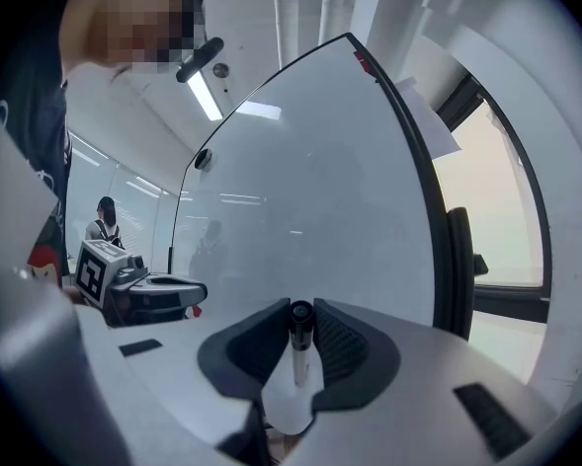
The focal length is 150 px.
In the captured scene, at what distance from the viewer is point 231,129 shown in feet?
1.604

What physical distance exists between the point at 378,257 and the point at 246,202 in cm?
28.7

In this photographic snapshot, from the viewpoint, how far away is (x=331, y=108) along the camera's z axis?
0.704ft

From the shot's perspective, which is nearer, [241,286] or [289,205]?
[289,205]

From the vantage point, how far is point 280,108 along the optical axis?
0.313 meters

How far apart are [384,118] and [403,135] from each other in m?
0.042

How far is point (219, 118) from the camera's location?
1.628 metres

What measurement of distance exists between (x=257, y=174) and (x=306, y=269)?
0.780 feet

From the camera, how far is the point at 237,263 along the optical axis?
12.81 inches

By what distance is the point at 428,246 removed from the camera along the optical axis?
0.393ft

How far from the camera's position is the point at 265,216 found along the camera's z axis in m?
0.283

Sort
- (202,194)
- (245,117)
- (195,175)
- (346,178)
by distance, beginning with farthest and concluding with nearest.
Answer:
(195,175) > (202,194) > (245,117) > (346,178)

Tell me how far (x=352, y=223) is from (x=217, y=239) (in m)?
0.366

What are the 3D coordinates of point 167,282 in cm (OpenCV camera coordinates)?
(-18.1, 7.4, 18.0)

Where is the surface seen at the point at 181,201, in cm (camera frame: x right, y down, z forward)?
(-70.9, -19.2, 83.5)

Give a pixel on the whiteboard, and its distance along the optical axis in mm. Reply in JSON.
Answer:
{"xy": [309, 173], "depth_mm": 229}

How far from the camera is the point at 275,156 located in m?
0.290

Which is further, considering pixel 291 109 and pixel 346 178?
pixel 291 109
